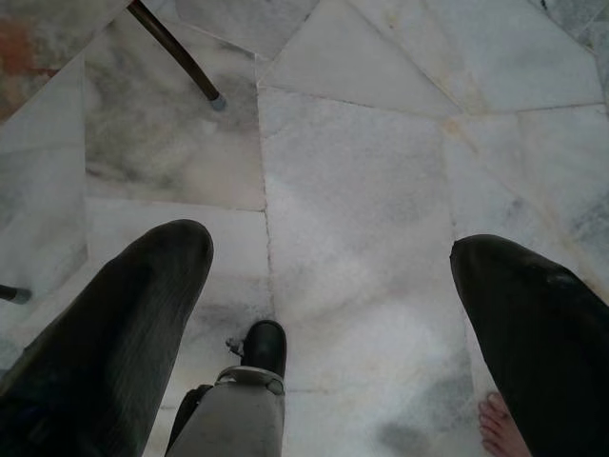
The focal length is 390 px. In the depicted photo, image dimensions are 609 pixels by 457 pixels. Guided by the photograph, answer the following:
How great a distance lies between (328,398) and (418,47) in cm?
63.6

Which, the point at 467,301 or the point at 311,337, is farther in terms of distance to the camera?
the point at 311,337

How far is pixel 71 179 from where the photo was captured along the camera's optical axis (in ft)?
2.18

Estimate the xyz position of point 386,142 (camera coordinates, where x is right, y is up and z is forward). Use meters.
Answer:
(0.144, 0.148, 0.679)

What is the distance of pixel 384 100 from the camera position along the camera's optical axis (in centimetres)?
68.8

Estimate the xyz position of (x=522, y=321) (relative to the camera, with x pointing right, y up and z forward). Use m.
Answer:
(0.041, -0.018, 0.073)

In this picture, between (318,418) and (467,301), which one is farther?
(318,418)

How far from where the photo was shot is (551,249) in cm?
66.5

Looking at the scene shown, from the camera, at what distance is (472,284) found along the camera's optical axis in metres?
0.09

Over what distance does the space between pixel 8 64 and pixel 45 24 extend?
0.181ft

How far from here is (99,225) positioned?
657mm

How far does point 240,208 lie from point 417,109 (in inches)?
14.21

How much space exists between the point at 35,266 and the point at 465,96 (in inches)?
31.66

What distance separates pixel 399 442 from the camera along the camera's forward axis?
62.8 cm

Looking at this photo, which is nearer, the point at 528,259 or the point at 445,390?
the point at 528,259

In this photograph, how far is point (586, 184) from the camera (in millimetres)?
675

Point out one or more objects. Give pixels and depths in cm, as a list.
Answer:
- black board leg [176, 49]: 55.7 cm
- pale marble floor [381, 142]: 67.9 cm

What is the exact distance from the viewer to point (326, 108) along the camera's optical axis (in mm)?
684
